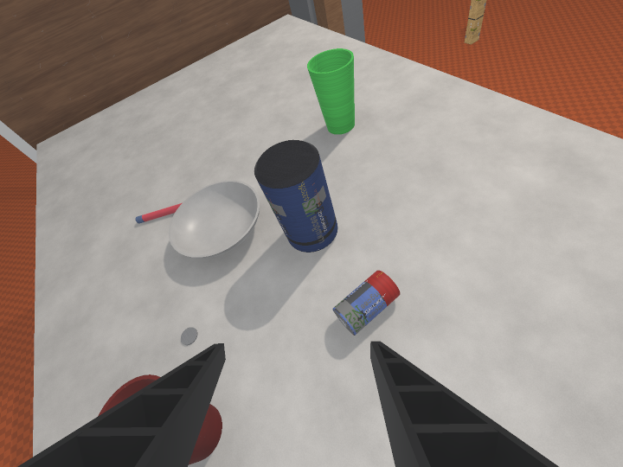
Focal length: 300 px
the bowl seen at x=215, y=220 depth from viewpoint (inches) ... 17.0
the coin seen at x=189, y=335 depth from viewpoint (inches) ... 13.3
the cup seen at x=335, y=88 depth from viewpoint (inches) ... 16.4
the can seen at x=298, y=194 depth from viewpoint (inches) ... 11.1
point x=162, y=90 depth from viewpoint (inches) ... 29.2
point x=35, y=84 depth from viewpoint (inches) ... 26.0
